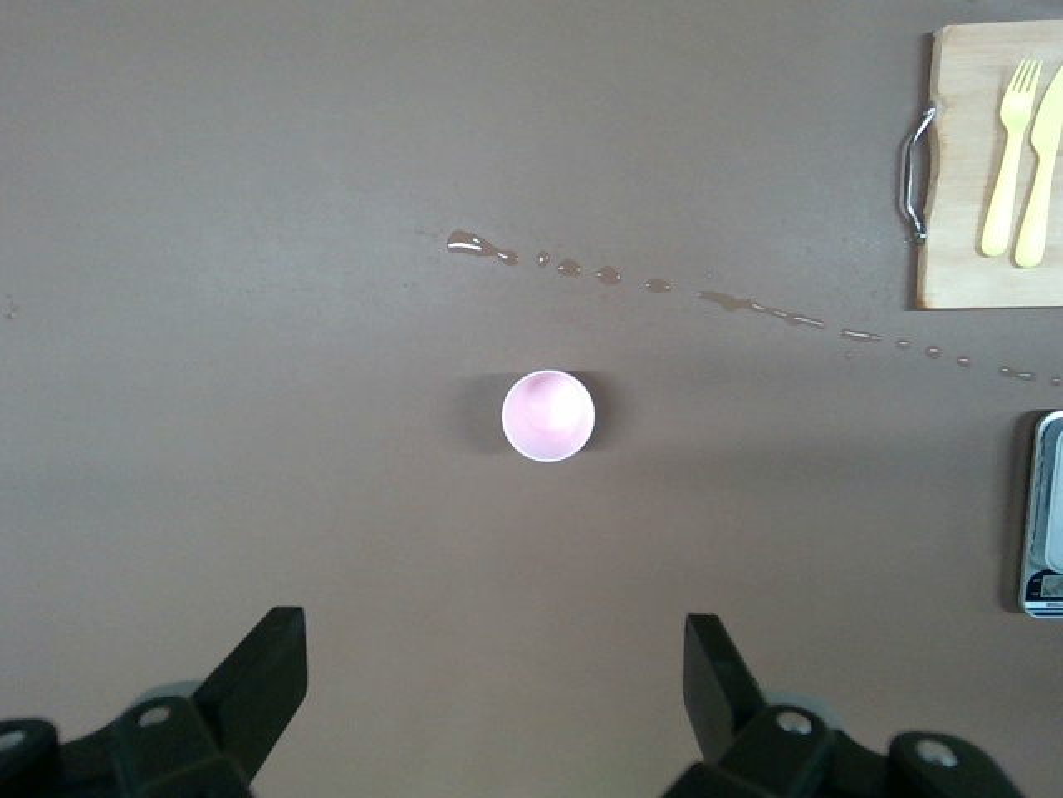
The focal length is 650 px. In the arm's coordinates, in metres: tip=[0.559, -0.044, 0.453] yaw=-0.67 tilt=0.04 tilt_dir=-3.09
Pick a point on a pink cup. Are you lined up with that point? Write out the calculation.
Pink cup: pixel (548, 411)
Spot straight below the gripper: (540, 418)
Gap right in the image ≈ 0.009 m
Gap up in the image ≈ 0.007 m
Image right, in the arm's axes = (cos(yaw), sin(yaw)) = (cos(-0.67), sin(-0.67)) = (0.784, -0.621)
Image up, in the arm's axes = (-sin(yaw), cos(yaw)) = (0.621, 0.784)
Move = gap right × image right + gap up × image up = 0.009 × (0.784, -0.621) + 0.007 × (0.621, 0.784) = (0.011, 0.000) m
New position = tip + move = (0.559, -0.044) + (0.011, 0.000) = (0.570, -0.044) m
Length of the move = √(0.011² + 0.000²) = 0.011 m
Lined up (within 0.02 m)? 0.011 < 0.02, so yes
